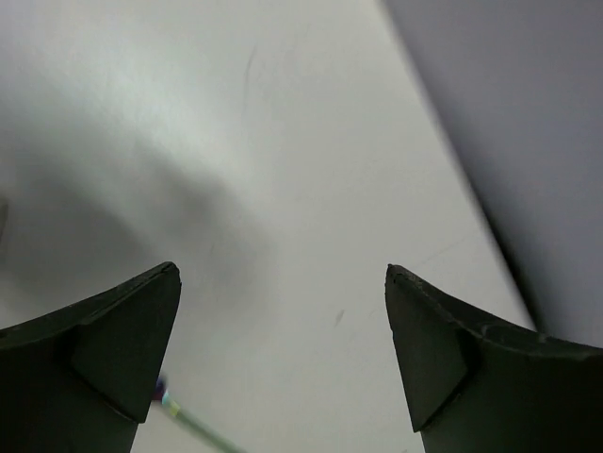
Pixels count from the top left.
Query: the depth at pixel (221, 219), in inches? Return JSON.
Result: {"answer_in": 9.1}
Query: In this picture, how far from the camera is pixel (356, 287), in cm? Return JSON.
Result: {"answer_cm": 29.8}
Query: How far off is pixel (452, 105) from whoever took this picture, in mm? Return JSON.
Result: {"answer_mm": 292}
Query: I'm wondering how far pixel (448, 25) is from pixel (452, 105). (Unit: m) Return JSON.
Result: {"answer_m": 0.066}
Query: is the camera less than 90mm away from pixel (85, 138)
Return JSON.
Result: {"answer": false}
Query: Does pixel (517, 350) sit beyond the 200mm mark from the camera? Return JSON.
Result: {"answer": false}
